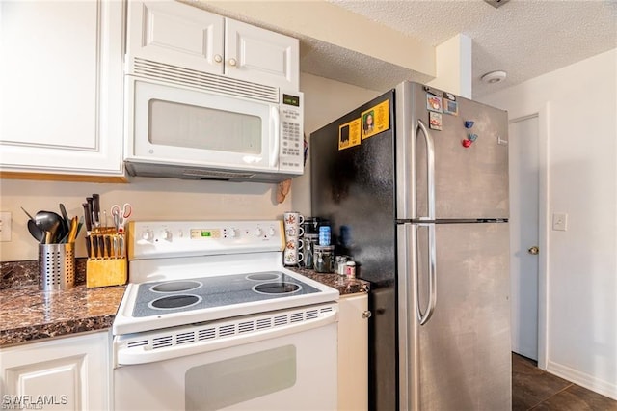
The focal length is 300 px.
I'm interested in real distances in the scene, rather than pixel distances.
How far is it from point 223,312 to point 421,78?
1888mm

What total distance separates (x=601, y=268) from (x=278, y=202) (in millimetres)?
2234

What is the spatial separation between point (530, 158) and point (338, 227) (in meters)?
1.90

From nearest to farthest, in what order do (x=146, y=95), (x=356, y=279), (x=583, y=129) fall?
(x=146, y=95)
(x=356, y=279)
(x=583, y=129)

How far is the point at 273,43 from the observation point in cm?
149

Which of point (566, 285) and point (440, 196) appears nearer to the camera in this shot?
point (440, 196)

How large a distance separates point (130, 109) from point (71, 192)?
57cm

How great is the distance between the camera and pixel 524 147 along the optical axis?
252 centimetres

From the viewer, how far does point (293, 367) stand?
115 centimetres

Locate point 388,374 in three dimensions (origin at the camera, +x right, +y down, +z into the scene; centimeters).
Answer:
(35, 76, 134)

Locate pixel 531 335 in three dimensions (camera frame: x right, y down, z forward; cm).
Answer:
(185, 107, 248)

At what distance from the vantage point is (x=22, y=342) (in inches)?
33.2

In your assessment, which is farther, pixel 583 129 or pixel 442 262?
pixel 583 129

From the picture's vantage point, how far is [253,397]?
3.52 ft

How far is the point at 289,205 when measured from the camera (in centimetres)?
195

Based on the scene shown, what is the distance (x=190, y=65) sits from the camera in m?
1.30

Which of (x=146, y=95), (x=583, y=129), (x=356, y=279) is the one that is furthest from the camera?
(x=583, y=129)

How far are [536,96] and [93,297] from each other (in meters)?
3.20

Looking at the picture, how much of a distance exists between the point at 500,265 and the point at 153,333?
1552 millimetres

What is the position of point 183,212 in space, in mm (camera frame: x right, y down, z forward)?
(-686, 40, 1646)

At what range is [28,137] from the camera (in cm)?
109

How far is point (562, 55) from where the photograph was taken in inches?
82.3

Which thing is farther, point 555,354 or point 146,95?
point 555,354
